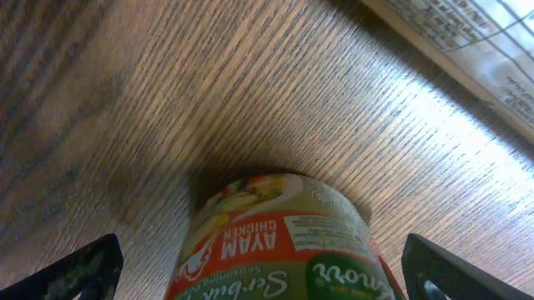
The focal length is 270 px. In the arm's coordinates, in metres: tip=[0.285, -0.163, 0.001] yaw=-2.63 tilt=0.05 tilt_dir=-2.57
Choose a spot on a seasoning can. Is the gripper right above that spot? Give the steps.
Seasoning can: pixel (284, 242)
Where the gripper would land: (262, 225)
Offset right in the picture ≈ 0.004 m
Offset up in the picture ≈ 0.027 m, ignoring height (the point only appears below the landing spot because of the viewpoint)
Picture right, in the arm's axes = (cos(yaw), sin(yaw)) = (cos(-2.63), sin(-2.63)) = (-0.872, -0.490)
Picture up, in the arm's axes = (-sin(yaw), cos(yaw)) = (0.490, -0.872)
Move = offset right · picture right + offset up · picture up = 0.004 · (-0.872, -0.490) + 0.027 · (0.490, -0.872) = (0.010, -0.026) m
Goal = tip + move = (0.285, -0.163) + (0.010, -0.026) = (0.295, -0.189) m
Length of the move = √(0.010² + (-0.026)²) = 0.028 m
Lined up (within 0.02 m)? 0.028 ≥ 0.02, so no
